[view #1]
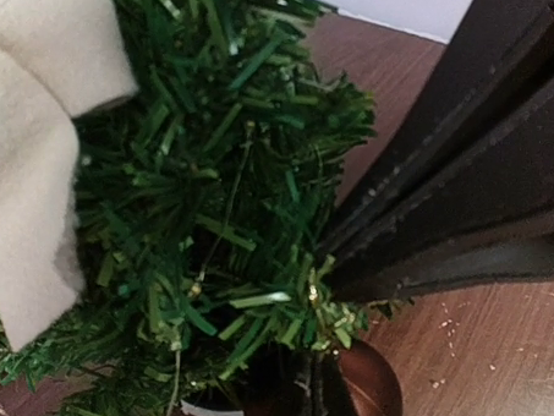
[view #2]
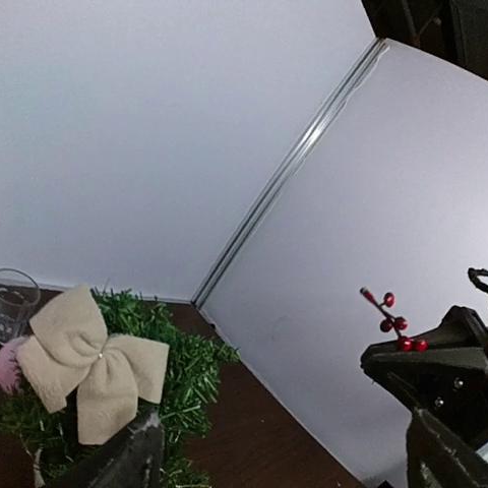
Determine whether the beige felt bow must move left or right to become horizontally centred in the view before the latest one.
right

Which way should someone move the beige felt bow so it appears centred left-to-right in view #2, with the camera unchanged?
right

